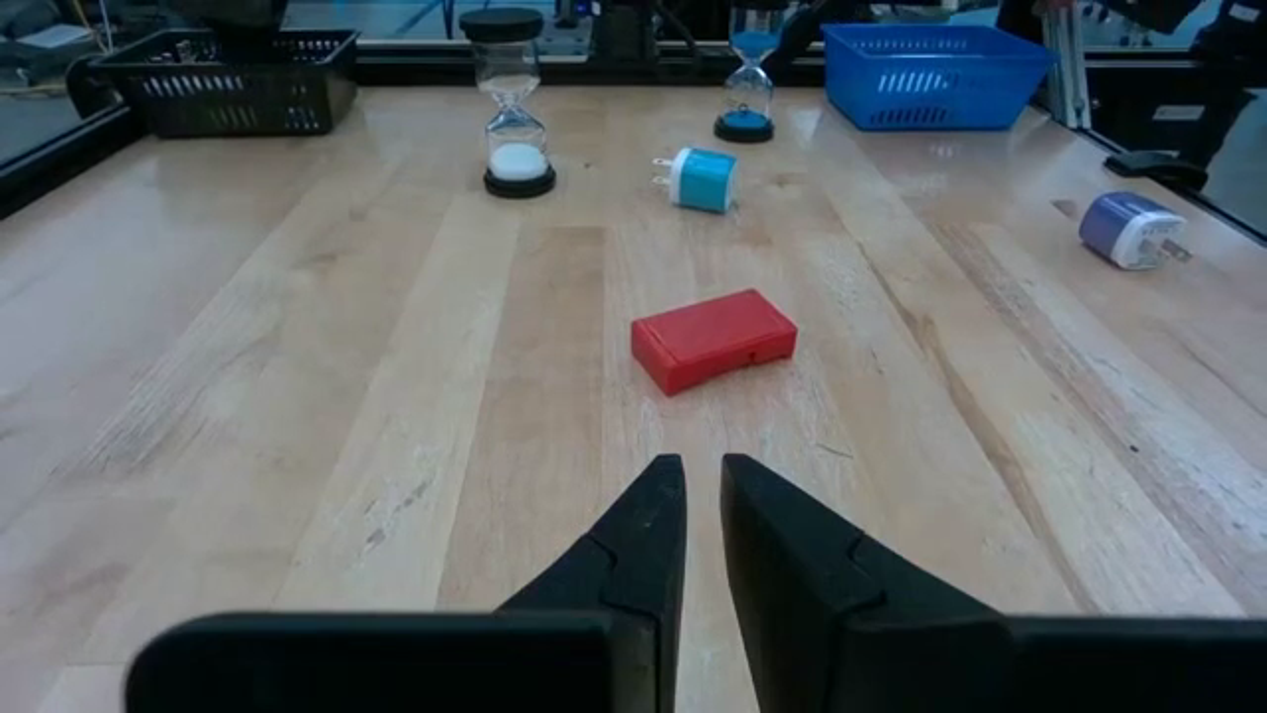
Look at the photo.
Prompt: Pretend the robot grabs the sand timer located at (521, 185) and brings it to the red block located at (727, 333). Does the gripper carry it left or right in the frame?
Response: right

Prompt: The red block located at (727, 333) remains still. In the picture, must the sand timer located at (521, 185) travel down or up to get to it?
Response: down

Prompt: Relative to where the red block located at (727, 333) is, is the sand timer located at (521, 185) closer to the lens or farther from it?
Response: farther

